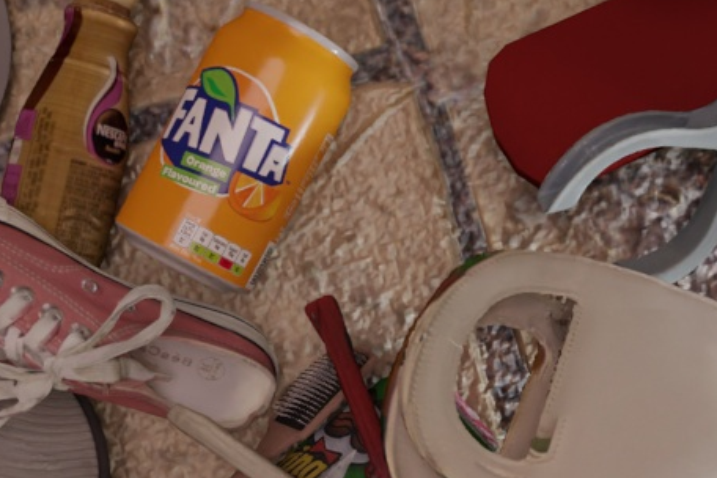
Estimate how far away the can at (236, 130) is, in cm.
77.2
